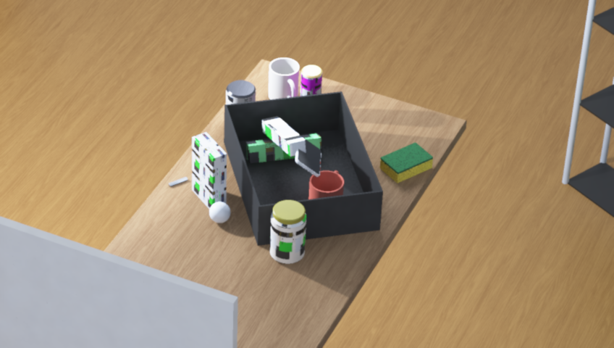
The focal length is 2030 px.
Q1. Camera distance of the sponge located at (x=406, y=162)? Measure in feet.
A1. 16.4ft

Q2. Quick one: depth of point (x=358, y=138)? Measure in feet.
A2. 16.2ft

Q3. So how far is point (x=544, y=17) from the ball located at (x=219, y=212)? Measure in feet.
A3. 8.8ft

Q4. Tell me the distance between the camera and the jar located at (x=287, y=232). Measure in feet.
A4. 15.4ft

